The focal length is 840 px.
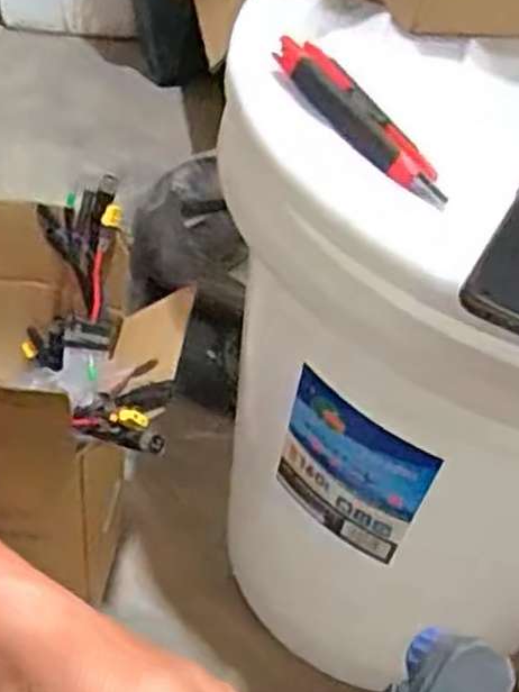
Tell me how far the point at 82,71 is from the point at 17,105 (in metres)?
0.144

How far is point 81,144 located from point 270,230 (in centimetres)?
107.7

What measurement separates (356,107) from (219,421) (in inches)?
23.08

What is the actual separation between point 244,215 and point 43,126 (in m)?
1.075

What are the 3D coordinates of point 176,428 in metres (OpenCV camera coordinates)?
(-0.098, 0.099, 0.989)

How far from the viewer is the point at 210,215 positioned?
4.185ft

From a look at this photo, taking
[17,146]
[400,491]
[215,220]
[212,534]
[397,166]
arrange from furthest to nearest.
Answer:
[17,146], [215,220], [212,534], [400,491], [397,166]

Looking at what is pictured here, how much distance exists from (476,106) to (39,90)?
1138 mm

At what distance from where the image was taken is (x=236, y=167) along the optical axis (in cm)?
51.8

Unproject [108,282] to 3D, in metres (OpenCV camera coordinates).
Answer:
(-0.128, -0.052, 0.711)

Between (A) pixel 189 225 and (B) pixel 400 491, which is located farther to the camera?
(A) pixel 189 225

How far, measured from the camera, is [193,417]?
1.009 m

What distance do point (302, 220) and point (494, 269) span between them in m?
0.105

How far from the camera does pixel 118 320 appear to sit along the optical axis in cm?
73.5

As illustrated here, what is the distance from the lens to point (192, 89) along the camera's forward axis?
164.2 cm

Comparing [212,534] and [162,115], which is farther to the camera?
[162,115]

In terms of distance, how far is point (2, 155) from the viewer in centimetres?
148.4

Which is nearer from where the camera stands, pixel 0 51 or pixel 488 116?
pixel 488 116

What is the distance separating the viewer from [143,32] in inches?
62.83

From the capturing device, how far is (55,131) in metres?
1.482

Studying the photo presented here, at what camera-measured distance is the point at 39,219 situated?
0.689 metres

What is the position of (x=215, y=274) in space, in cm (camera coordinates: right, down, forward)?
(-6.0, -9.2, 112.5)

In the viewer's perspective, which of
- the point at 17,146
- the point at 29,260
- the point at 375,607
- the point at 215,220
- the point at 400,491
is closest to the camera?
the point at 400,491
